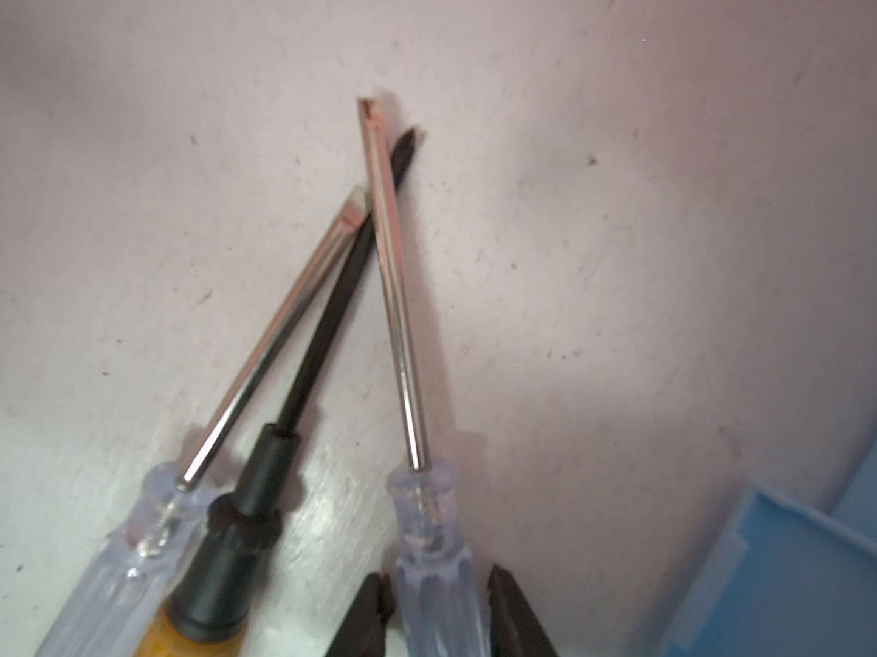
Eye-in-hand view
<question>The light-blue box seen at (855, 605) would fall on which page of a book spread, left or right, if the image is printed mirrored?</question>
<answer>left</answer>
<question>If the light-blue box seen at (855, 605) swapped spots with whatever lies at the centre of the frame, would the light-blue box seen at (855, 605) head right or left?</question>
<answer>left</answer>
